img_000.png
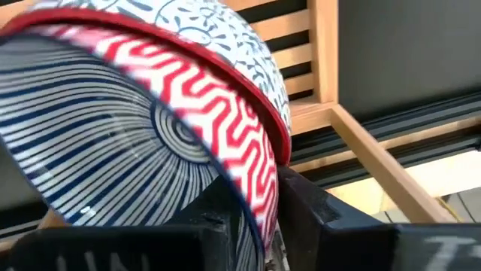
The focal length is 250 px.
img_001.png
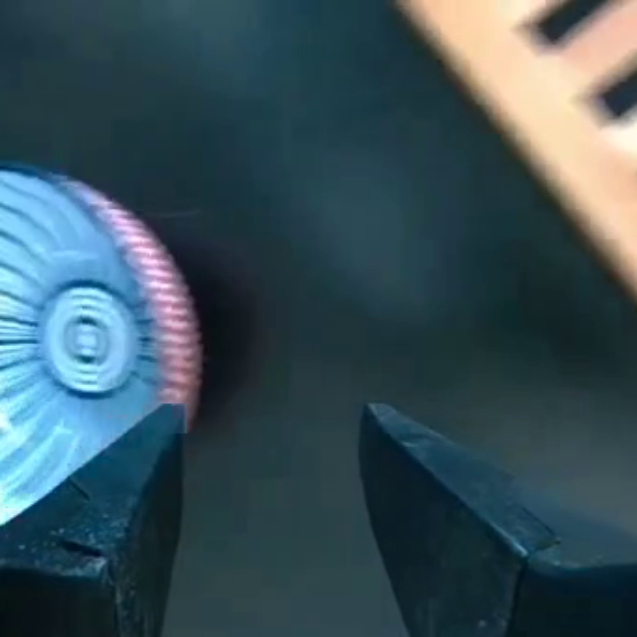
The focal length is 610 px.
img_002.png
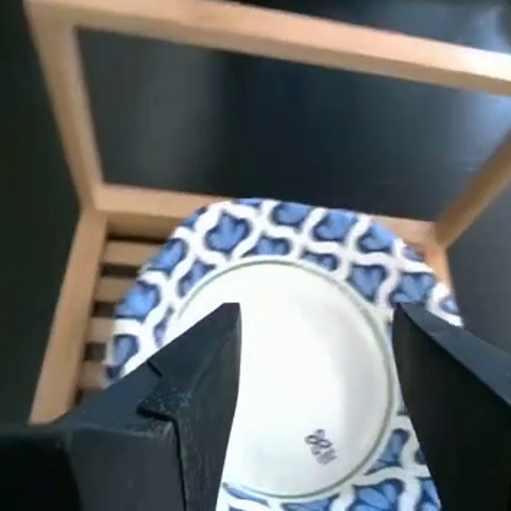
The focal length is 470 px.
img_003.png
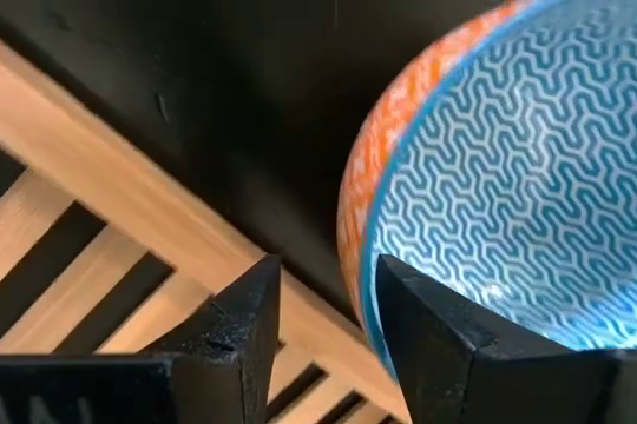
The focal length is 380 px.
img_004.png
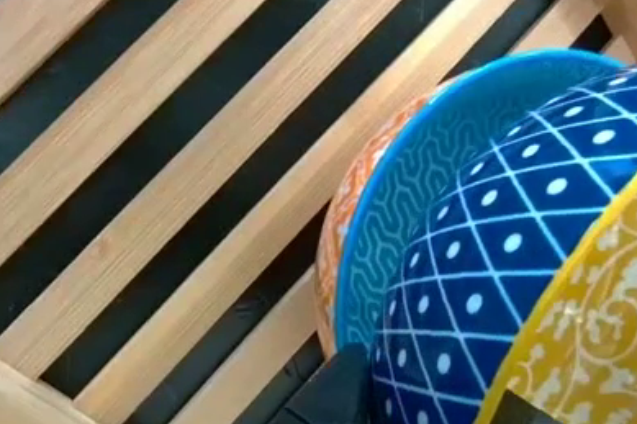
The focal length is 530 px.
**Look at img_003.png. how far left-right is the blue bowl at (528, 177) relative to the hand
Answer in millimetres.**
69 right

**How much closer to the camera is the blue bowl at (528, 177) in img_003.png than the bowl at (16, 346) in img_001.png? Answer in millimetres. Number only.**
86

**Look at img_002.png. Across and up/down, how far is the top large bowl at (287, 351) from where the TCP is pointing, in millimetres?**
9 left, 94 down

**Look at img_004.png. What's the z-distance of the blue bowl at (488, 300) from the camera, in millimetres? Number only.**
73

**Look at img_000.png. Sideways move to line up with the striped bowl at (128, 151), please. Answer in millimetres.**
74 left

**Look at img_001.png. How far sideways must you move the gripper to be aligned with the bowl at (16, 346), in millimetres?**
88 left

